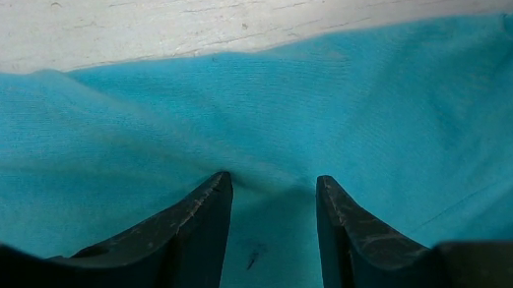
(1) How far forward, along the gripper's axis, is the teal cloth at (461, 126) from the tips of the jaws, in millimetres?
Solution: 39mm in the pointing direction.
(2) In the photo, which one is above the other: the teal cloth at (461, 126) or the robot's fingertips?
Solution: In the photo, the teal cloth at (461, 126) is above the robot's fingertips.
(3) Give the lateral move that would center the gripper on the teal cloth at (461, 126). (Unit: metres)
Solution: 0.087m right, more or less.
